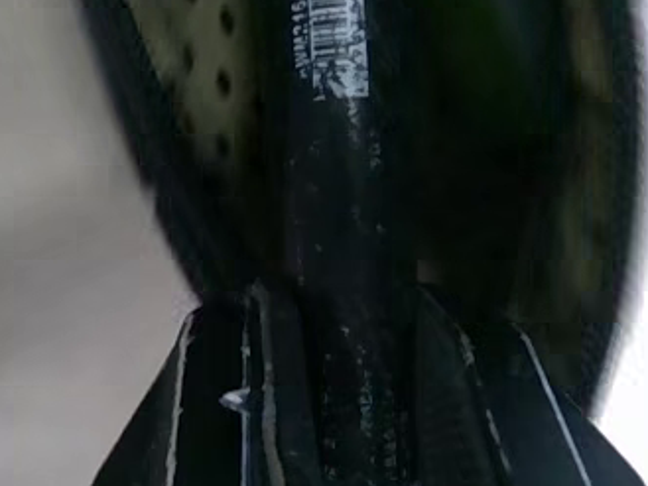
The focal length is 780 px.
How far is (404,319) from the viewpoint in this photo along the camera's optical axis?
9.4 centimetres

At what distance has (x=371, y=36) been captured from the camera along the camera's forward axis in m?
0.098

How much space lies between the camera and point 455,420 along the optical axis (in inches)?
2.89

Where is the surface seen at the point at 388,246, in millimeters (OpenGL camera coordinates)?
(8, 0, -95)

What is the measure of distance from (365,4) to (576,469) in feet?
0.197

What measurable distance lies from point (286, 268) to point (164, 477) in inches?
1.50

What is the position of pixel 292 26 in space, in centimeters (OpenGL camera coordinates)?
(-0.4, 2.7, -9.8)

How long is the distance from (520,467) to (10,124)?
9.4cm

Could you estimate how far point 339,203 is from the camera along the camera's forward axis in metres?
0.095

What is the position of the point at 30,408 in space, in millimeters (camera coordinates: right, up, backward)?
(-48, -27, -125)

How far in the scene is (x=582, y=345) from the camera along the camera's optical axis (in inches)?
4.01

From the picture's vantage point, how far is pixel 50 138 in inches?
4.82

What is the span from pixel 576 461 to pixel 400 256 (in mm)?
36

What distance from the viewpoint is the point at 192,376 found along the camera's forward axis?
0.072m

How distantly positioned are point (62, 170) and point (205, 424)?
0.071 m

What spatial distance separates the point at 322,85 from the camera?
97 millimetres

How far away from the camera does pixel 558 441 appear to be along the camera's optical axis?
67mm

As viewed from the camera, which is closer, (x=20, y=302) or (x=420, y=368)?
(x=420, y=368)
